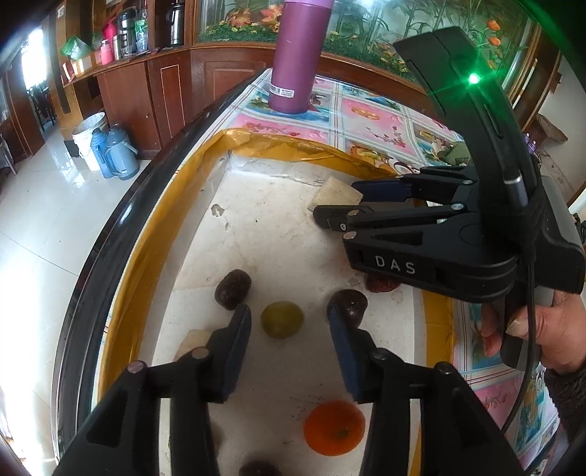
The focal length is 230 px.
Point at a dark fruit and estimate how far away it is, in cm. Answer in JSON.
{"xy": [233, 288], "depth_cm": 13.2}
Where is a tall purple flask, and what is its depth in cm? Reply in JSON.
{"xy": [296, 86], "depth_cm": 24.8}
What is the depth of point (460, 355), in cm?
14.5
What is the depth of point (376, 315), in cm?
15.2
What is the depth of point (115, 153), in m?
0.938
